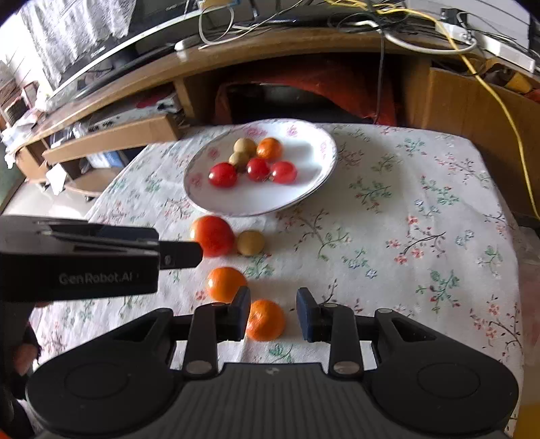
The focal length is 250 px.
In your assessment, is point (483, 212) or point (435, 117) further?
point (435, 117)

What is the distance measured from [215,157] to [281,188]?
114mm

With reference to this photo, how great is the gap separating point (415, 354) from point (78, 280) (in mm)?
119

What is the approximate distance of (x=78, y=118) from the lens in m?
0.394

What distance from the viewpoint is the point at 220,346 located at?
0.642 feet

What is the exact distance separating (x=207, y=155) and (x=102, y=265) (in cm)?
26.5

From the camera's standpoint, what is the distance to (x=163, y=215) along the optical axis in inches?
11.92

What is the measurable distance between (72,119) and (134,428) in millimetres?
649

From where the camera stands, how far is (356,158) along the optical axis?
29.6 centimetres

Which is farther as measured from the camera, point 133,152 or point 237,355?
point 133,152

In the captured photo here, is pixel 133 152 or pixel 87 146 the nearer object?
pixel 87 146

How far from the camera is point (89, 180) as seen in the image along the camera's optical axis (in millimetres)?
719

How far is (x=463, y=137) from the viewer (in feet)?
0.919

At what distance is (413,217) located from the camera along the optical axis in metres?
0.224

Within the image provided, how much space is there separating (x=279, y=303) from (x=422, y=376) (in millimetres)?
167

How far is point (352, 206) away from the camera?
0.253 m

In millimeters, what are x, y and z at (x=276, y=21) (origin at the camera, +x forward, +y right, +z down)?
(347, 8, -401)

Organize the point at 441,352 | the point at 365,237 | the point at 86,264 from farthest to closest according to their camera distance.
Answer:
the point at 365,237
the point at 86,264
the point at 441,352

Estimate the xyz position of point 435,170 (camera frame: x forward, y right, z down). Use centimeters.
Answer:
(25.4, 20.1, -7.9)

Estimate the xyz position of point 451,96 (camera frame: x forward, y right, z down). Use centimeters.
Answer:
(24.4, 25.1, -19.3)

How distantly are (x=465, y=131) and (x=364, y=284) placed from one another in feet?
0.984

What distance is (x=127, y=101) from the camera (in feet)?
1.562

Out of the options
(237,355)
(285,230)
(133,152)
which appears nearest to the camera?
(237,355)
